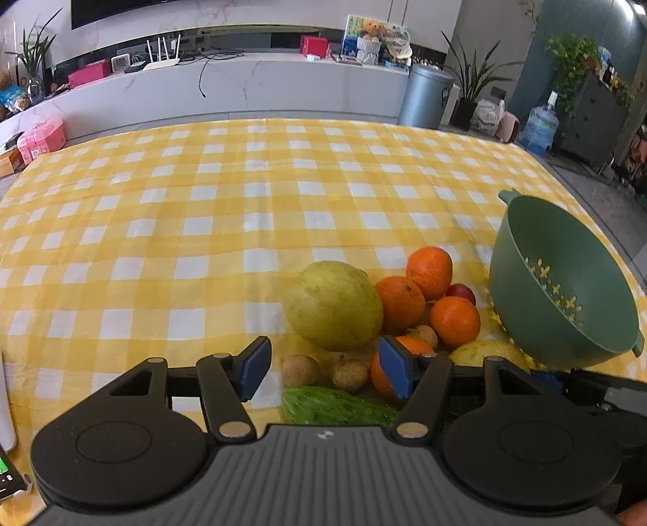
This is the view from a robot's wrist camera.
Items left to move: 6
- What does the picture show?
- A black gripper reaches toward a pile of fruit and vegetables beside a green colander on a checked tablecloth.
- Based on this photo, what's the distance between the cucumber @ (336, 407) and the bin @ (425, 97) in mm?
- 1702 millimeters
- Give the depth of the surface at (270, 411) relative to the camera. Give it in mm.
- 182 millimeters
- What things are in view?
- Gripper, oranges, other produce, green colander, checked tablecloth, potted plants, water bottle
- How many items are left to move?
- 6 items
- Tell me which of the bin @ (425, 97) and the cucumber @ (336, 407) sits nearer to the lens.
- The cucumber
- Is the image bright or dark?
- Bright and mostly clear
